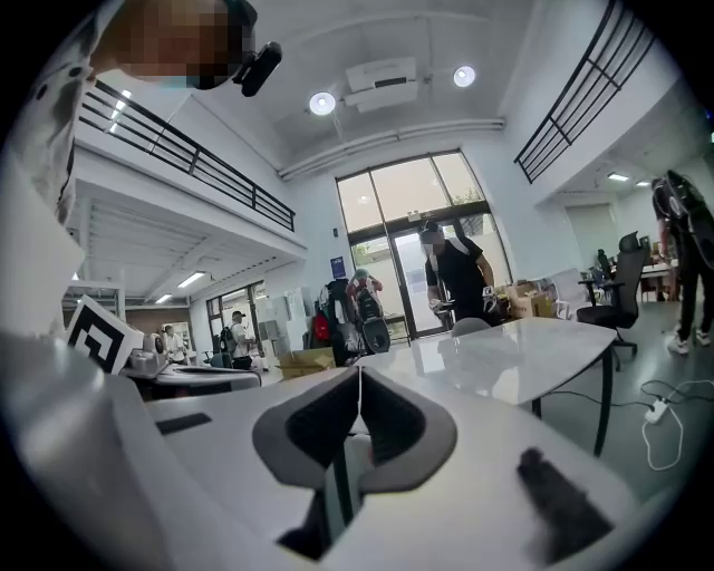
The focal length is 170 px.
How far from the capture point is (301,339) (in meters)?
3.404

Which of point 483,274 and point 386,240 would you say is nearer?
point 483,274

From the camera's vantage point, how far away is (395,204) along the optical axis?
12.743 feet

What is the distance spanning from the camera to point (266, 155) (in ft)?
10.644

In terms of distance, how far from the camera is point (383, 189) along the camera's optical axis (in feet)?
13.101

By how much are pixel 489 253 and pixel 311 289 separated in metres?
4.333

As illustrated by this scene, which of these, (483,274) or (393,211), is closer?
(483,274)

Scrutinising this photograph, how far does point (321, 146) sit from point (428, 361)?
5.467 metres

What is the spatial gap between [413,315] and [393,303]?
52.0 centimetres

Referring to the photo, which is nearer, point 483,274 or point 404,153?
point 483,274

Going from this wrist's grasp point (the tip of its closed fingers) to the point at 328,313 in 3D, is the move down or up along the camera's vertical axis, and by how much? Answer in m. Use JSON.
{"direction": "down", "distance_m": 0.520}

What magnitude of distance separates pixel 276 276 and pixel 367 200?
3.093 m

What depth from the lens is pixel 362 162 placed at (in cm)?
392.7

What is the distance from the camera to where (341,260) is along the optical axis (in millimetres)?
3806

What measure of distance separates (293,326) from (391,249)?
9.180 ft

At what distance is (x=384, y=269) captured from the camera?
3.885 m

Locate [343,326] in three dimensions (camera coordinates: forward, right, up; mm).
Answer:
(3457, -361, -836)

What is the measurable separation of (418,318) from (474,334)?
110.71 inches

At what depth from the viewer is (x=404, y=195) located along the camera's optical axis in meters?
3.852

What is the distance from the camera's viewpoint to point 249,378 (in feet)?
0.442

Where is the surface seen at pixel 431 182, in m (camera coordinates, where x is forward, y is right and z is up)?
(3.727, 1.813, 2.668)

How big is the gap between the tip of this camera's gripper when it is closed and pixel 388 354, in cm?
101.8

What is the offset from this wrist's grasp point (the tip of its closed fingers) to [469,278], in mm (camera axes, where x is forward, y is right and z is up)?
(1074, 855, 116)

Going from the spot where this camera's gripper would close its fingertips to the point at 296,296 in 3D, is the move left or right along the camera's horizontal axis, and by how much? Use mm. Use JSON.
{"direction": "left", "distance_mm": 1427}

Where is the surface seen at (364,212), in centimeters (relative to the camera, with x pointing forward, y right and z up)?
(405.1, 9.9, 187.1)
